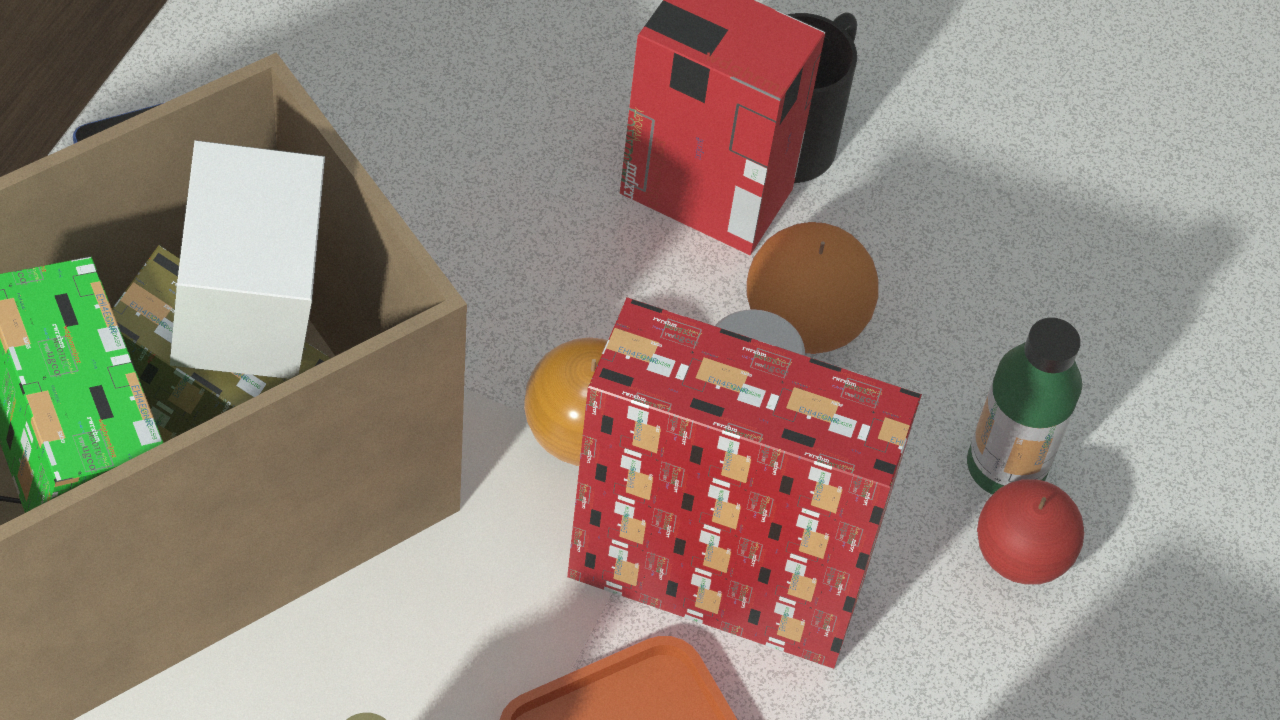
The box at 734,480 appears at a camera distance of five feet.
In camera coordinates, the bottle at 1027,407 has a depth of five feet.
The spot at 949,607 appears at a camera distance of five feet.
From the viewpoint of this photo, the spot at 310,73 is six feet away.
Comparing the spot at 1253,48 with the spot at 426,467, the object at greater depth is the spot at 1253,48.
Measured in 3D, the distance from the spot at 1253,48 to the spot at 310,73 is two feet.
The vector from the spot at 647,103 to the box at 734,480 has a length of one foot.
